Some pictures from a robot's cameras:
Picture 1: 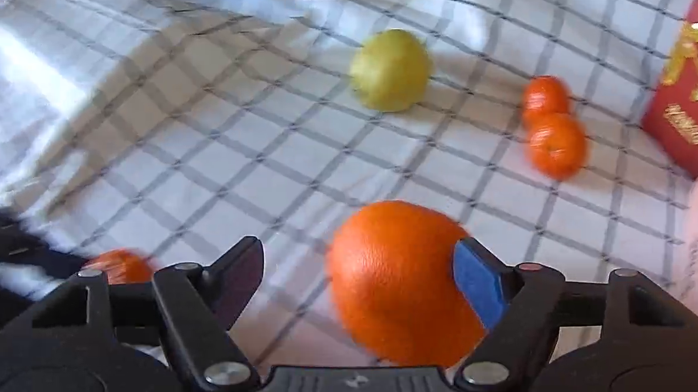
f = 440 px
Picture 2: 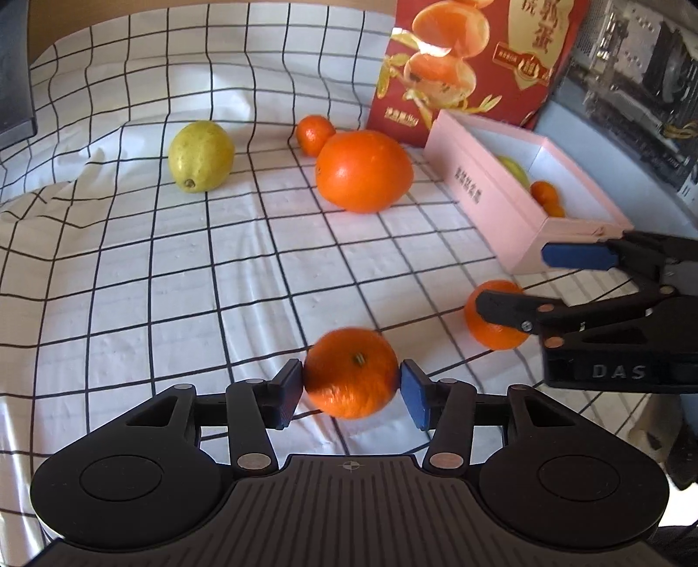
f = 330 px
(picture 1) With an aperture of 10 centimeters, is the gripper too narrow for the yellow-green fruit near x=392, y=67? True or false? false
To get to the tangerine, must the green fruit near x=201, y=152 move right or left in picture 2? right
